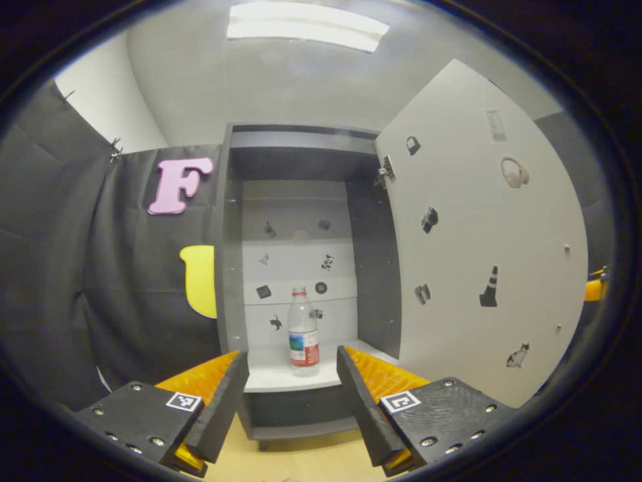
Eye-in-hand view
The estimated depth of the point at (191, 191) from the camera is 0.791 meters.
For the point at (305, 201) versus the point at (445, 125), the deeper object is the point at (305, 201).
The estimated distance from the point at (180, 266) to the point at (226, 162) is 0.537 meters.
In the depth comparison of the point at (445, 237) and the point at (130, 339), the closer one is the point at (445, 237).
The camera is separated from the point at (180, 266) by 0.668 meters.
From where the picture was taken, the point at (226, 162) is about 0.369 meters away.
